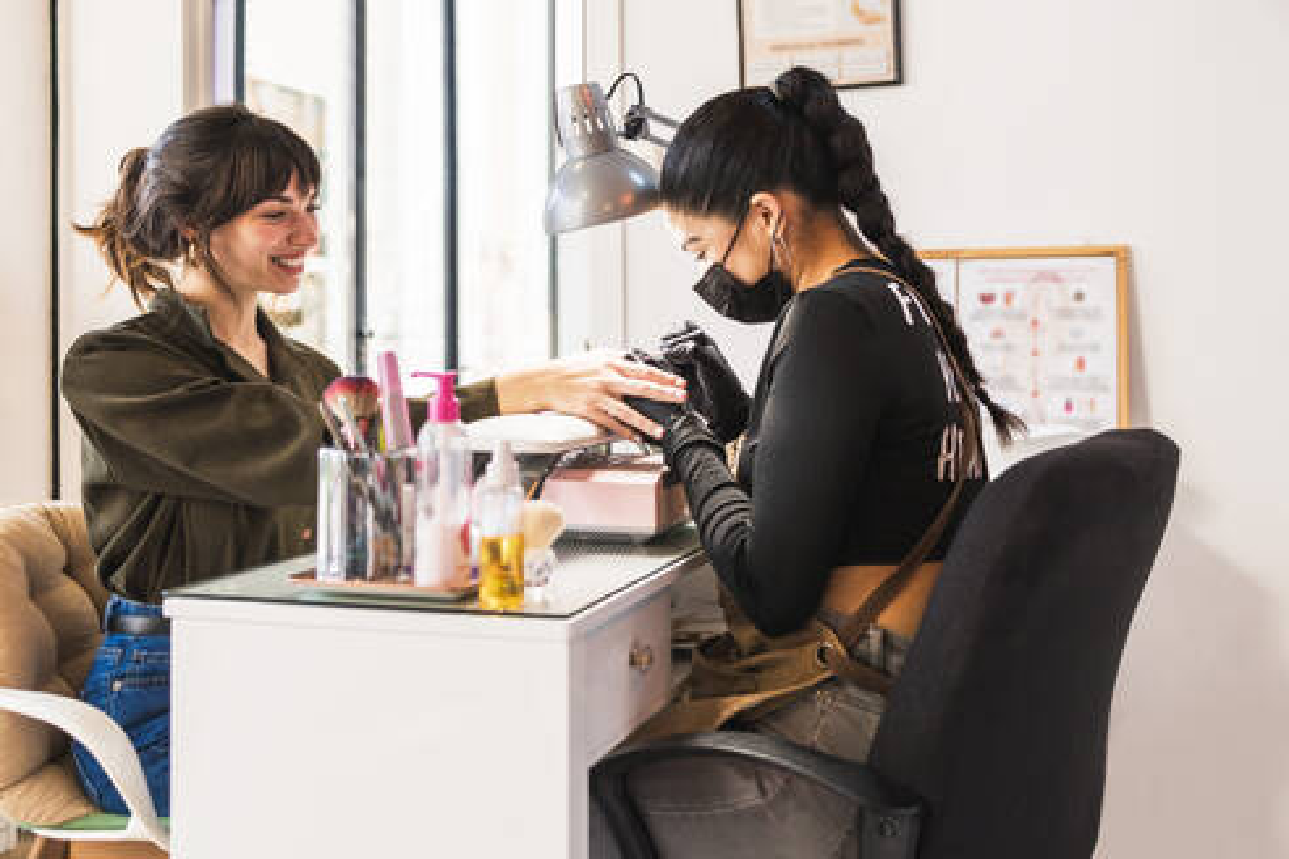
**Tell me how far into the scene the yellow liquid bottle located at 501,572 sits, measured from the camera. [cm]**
176.5 cm

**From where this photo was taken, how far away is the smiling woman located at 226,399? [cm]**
214.2 cm

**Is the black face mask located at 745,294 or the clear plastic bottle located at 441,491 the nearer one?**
the clear plastic bottle

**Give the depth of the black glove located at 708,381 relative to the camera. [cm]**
240.4 cm

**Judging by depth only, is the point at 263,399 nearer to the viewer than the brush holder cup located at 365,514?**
nope

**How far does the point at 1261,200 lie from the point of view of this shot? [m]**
2.953 m

